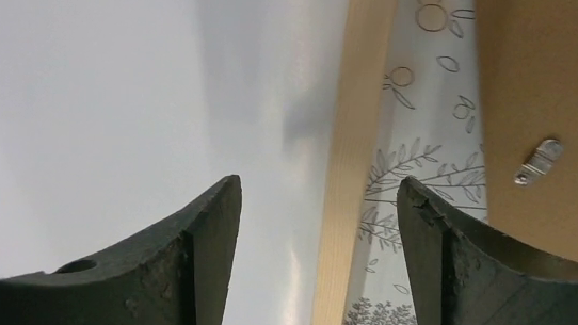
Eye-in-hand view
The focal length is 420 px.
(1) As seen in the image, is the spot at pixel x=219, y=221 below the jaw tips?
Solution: Yes.
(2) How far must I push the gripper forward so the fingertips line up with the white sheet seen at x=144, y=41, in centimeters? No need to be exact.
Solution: Roughly 7 cm ahead of the tips.
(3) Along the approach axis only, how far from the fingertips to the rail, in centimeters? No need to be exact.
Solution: 4 cm ahead.
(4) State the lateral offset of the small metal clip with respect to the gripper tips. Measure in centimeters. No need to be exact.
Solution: It comes to 9 cm to the right.
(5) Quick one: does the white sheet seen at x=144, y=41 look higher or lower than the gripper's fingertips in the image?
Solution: The white sheet seen at x=144, y=41 is higher in the image.
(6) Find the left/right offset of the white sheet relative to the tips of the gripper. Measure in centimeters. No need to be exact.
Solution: Approximately 7 cm to the left.
